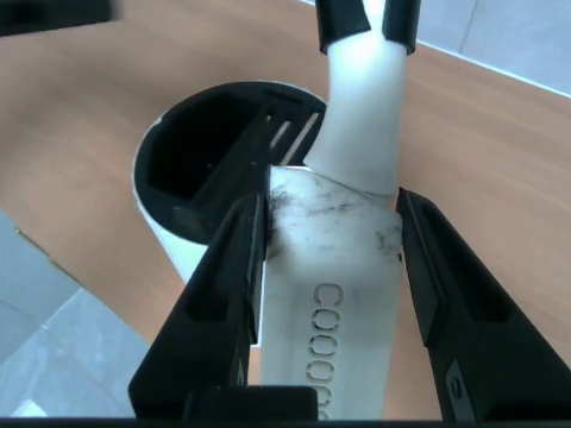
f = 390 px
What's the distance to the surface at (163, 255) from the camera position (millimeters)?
About 418 millimeters.
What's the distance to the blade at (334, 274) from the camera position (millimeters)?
About 119 millimeters.
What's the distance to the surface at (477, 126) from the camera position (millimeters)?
About 496 millimeters.
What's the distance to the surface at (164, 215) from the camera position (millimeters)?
About 230 millimeters.
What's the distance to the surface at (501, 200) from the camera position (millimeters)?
About 429 millimeters.
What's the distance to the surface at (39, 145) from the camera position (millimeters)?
About 536 millimeters.
